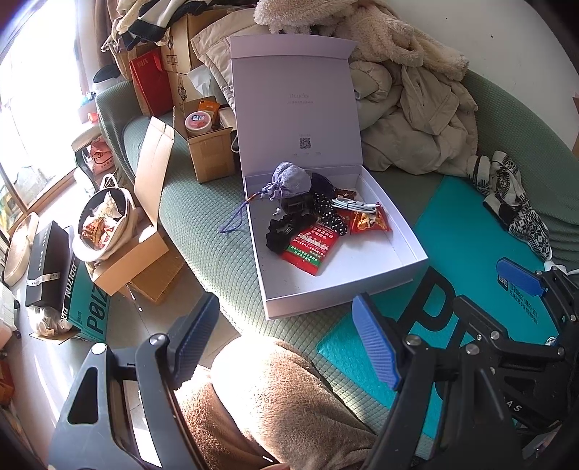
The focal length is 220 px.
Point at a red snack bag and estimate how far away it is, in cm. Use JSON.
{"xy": [308, 248], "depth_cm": 33.0}
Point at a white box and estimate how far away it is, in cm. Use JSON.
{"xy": [292, 82], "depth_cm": 33.4}
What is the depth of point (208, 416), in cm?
17.5
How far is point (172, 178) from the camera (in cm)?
46.5
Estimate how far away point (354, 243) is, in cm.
34.8
